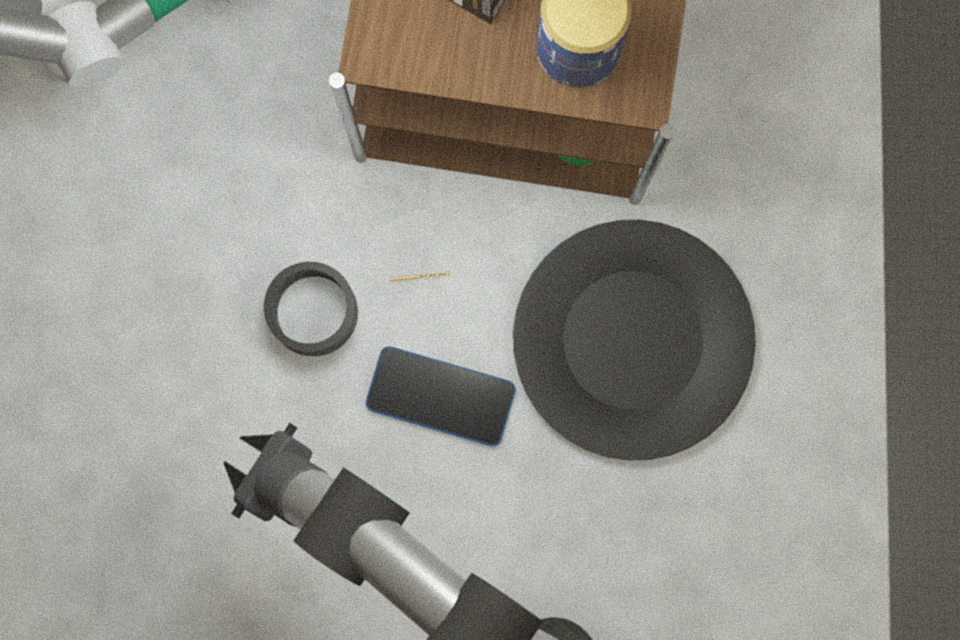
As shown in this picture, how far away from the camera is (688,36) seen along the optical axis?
1700 millimetres

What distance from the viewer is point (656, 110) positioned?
139.0 cm

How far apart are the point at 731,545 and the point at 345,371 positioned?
43.8cm

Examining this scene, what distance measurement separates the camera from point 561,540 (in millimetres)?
1630

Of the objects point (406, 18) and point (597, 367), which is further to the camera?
point (597, 367)

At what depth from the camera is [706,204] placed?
5.499 feet

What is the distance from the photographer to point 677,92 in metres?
1.692

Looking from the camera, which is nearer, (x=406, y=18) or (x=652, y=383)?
(x=406, y=18)

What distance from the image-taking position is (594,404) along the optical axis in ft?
5.388

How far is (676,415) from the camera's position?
163.7 cm

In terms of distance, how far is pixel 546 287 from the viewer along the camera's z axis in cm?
165.2

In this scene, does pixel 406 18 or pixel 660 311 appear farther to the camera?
pixel 660 311

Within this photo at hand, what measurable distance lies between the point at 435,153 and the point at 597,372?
0.288m

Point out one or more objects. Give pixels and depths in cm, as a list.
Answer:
- phone (440, 396): 164.1 cm

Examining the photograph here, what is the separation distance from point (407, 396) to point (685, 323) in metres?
0.300

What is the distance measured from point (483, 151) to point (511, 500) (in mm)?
369

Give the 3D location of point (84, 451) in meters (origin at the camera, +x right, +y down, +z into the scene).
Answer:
(-0.410, 0.136, 1.642)

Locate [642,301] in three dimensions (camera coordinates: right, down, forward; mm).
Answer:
(170, -19, 1658)
